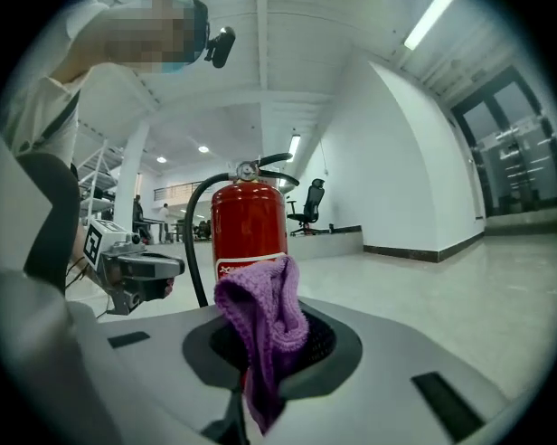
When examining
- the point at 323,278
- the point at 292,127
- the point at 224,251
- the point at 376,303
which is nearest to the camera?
the point at 224,251

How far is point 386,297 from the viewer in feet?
1.62

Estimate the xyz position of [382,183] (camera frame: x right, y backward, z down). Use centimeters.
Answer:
(116.8, -129.1, -45.0)

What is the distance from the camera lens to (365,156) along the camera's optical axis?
59.14 inches

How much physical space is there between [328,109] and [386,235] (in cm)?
252.4

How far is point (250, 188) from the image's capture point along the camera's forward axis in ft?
0.59

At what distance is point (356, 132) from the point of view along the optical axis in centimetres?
157.9

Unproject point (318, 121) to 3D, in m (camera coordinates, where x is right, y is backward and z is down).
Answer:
(0.928, -2.708, -2.341)

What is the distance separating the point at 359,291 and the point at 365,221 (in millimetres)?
1323

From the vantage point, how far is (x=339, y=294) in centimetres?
63.1

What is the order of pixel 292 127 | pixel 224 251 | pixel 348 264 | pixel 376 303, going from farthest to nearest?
pixel 292 127
pixel 348 264
pixel 376 303
pixel 224 251

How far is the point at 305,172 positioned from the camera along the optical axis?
4.19 m

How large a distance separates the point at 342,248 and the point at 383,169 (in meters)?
1.07

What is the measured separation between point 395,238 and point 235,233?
1.62m

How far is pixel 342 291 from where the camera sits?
2.153ft

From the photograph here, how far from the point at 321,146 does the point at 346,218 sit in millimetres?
1799

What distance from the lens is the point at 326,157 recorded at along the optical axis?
8.584 ft

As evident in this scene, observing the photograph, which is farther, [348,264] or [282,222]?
[348,264]

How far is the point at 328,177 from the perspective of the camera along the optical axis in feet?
8.71

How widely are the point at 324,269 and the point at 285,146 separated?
3.64 metres

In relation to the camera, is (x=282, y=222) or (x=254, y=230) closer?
(x=254, y=230)

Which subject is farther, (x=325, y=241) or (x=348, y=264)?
(x=325, y=241)

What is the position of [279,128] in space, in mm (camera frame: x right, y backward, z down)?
(35, -2942, -2258)
